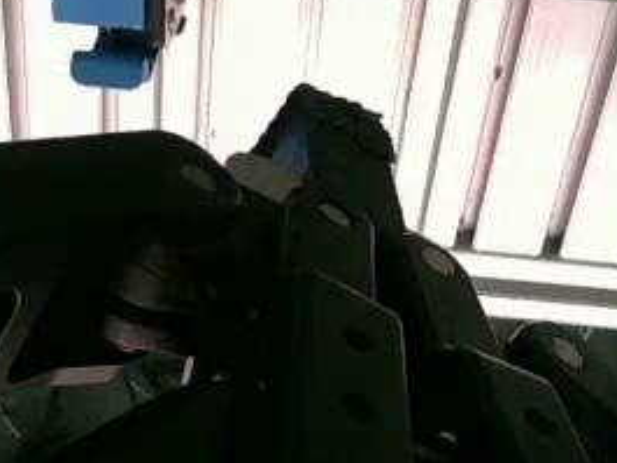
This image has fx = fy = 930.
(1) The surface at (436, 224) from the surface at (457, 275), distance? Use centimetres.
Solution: 29.2
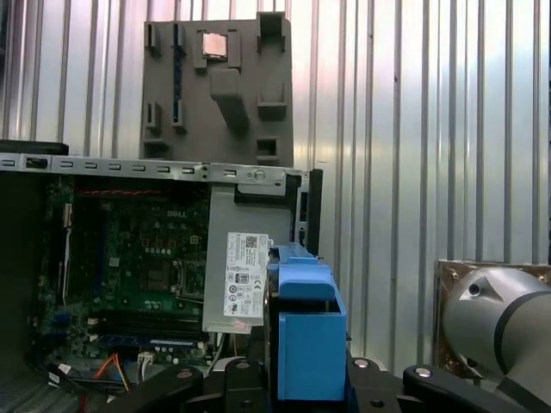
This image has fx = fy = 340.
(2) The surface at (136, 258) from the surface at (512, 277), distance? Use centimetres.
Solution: 48.7
